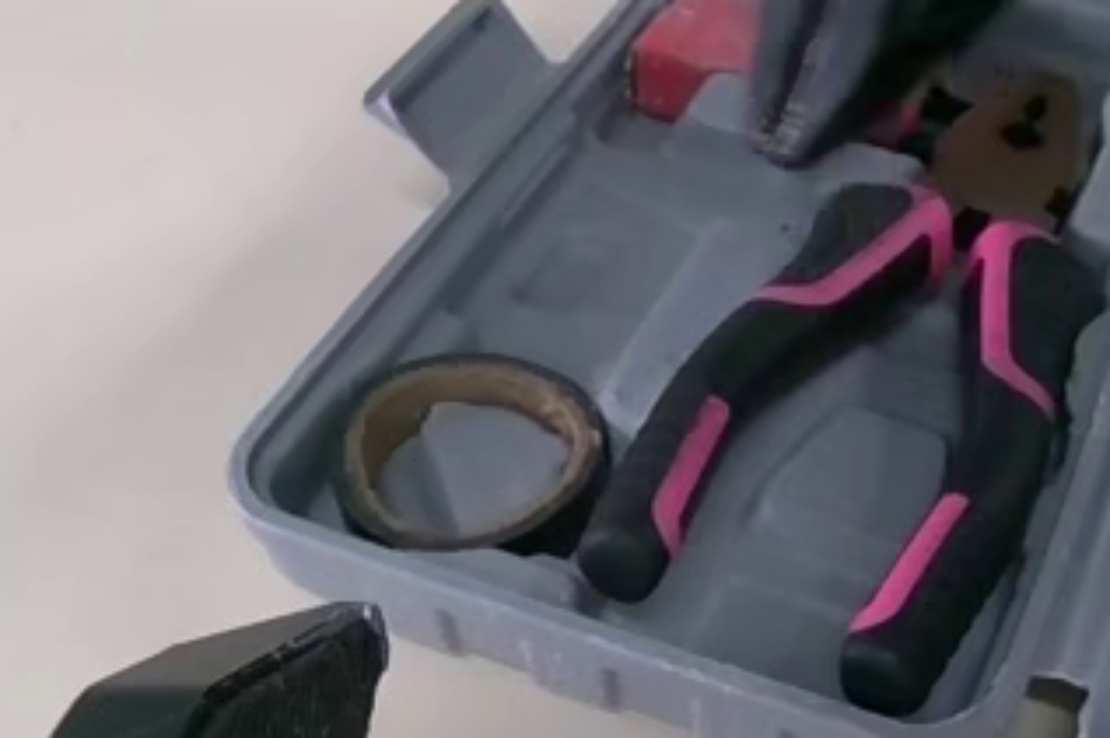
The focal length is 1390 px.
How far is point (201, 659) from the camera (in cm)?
8.3
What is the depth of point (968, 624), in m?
0.20
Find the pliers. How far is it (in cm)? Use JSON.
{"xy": [1013, 159], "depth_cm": 26.3}
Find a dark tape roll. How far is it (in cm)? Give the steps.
Position in the image: (390, 407)
Endpoints: (342, 448), (608, 458)
Apparent span = √((608 − 342)² + (458 − 448)²) = 266 px
Actual span ≈ 4.2 cm
Distance = focal length × actual span / apparent span = 1390 × 4.2 / 266 = 21.9 cm
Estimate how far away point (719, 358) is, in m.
0.22
